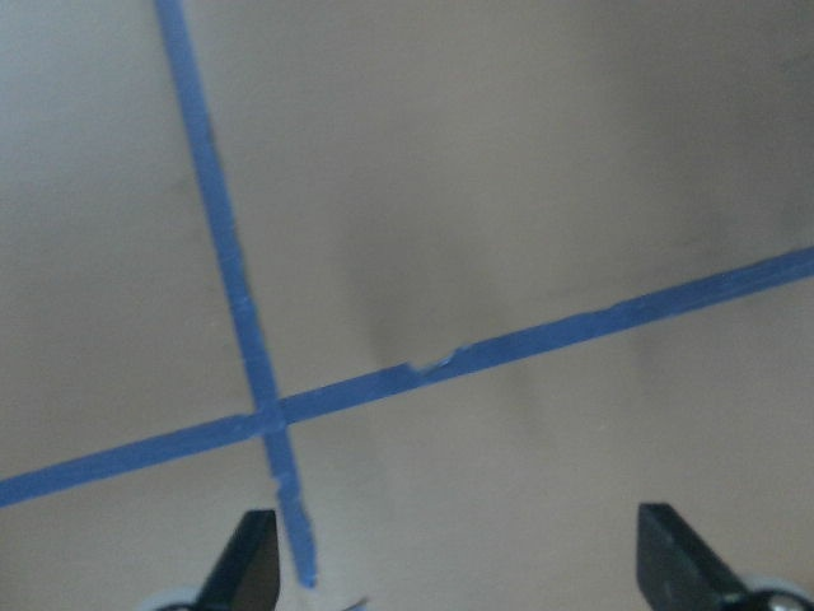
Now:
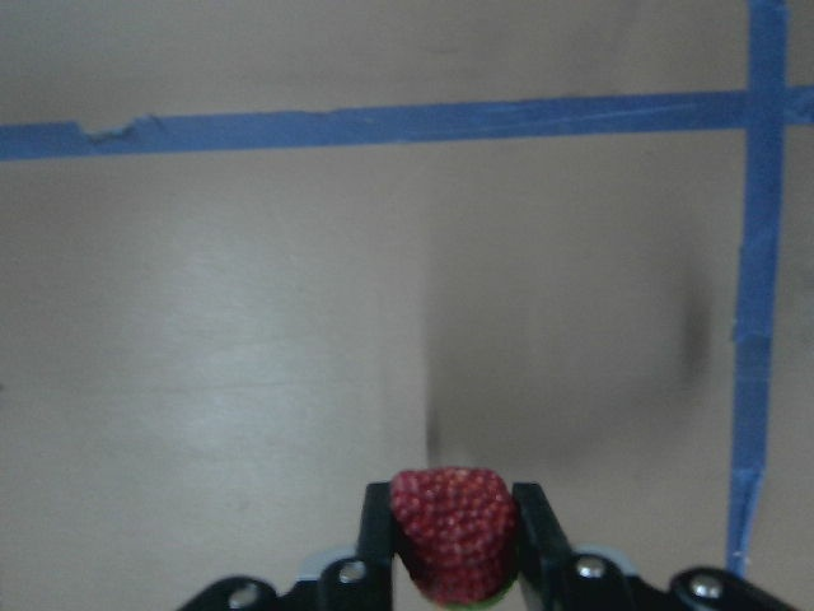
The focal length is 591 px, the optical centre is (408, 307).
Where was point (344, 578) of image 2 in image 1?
on the gripper
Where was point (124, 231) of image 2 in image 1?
[461, 439]
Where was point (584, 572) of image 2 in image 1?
on the gripper
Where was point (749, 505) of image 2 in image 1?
out of view
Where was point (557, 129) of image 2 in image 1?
[790, 277]
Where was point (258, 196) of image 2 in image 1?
[566, 385]
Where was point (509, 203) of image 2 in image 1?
[768, 341]
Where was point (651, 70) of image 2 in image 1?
out of view
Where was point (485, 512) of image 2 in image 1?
out of view
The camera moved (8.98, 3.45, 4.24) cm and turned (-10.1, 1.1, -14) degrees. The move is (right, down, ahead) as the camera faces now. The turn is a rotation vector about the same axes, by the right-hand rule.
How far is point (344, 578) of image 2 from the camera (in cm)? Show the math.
Same point in image 1: it moves with the camera, so can't triangulate
Estimated depth ~ 11.0 cm
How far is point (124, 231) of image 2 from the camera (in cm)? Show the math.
Same point in image 1: (461, 439)
Lens distortion: small
With the camera's turn undone = (461, 439) rotated by (10.1, -1.1, 14) degrees = (428, 341)
Shift in x = 428 - 124 = 304 px
Pixels from centre = 428 - 408 = 20 px
Depth = (focal length * move right - pixels from centre * move ahead) / shift = (591 * 8.98 - 20 * 4.24) / 304 = (5307.18 - 84.8) / 304 = 5222.38 / 304 = 17.2 cm
